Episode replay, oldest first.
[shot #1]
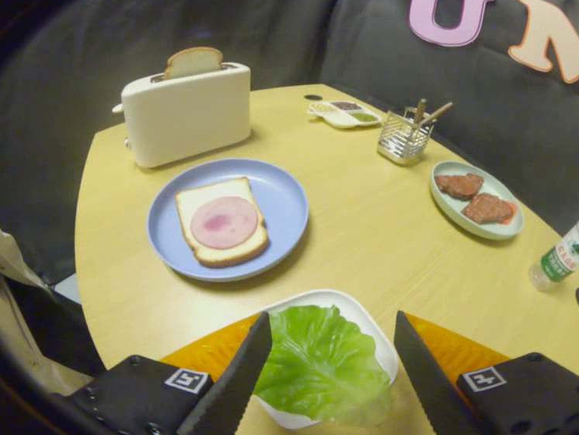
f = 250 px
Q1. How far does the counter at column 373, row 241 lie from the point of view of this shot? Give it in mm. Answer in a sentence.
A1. It's roughly 326 millimeters from the lens.

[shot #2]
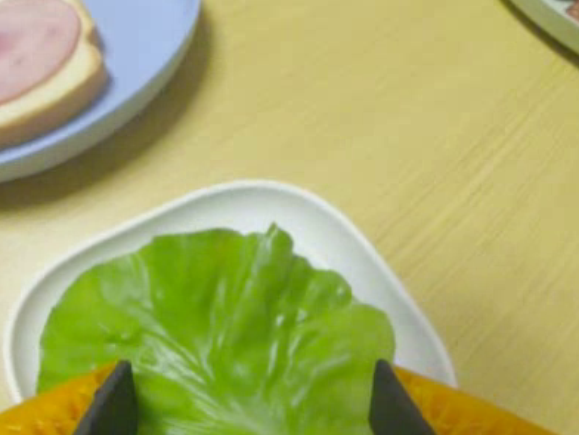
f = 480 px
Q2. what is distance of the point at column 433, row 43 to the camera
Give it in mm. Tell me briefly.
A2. 276 millimeters from the camera.

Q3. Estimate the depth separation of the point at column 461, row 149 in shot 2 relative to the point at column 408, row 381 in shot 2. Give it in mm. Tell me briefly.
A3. by 103 millimeters

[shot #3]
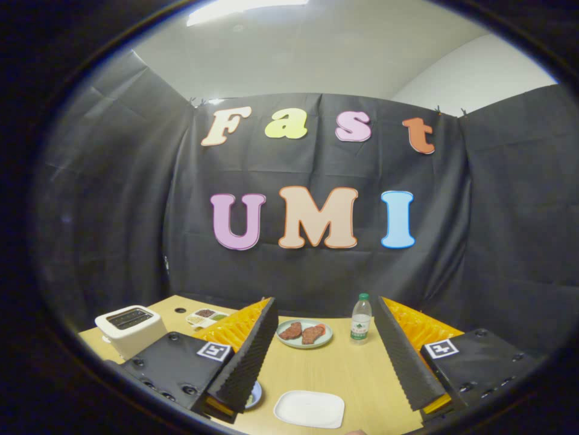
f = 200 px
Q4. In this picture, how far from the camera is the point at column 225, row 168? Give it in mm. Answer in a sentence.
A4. Its depth is about 1014 millimeters.

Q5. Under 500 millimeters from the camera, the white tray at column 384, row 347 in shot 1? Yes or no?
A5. Yes.

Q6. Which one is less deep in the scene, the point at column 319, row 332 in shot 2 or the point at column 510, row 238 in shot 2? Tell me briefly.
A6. Should be the point at column 319, row 332 in shot 2.

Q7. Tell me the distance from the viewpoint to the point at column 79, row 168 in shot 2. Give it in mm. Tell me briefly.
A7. 199 millimeters, roughly.

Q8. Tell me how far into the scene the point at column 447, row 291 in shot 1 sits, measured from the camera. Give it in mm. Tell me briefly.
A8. 268 millimeters.

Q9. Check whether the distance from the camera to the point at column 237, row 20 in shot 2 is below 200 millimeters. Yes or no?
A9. No.

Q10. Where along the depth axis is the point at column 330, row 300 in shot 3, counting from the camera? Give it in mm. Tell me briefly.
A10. 851 millimeters, roughly.

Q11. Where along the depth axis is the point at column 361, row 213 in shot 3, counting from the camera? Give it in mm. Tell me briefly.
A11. About 856 millimeters from the camera.

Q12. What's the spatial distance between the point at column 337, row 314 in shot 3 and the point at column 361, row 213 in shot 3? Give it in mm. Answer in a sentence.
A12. It comes to 577 millimeters.

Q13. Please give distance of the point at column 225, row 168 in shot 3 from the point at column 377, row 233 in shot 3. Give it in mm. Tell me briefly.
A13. ~865 millimeters

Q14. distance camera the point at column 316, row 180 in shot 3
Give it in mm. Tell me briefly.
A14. About 911 millimeters from the camera.

